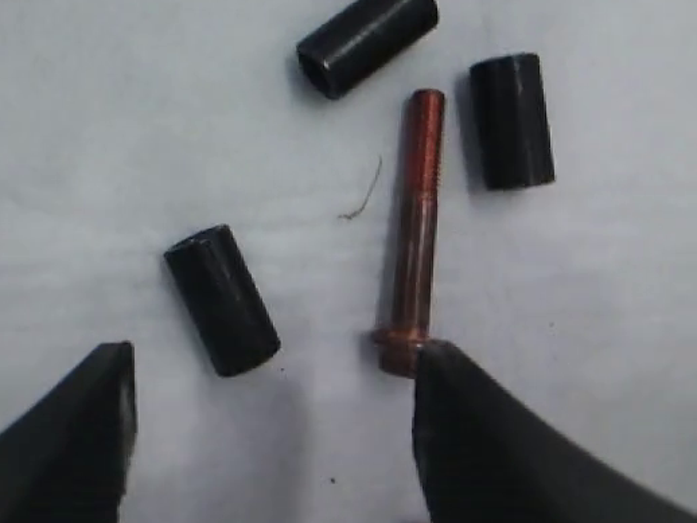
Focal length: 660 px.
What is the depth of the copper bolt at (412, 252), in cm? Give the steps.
Actual size ≈ 7.8 cm
Opposite edges: (395, 374), (435, 90)
Apparent size = √((435 − 395)² + (374 − 90)²) = 287 px
Distance = focal length × actual size / apparent size = 660 × 7.8 / 287 = 17.9 cm
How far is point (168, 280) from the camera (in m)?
0.179
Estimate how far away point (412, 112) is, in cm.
18.6
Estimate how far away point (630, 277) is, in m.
0.207
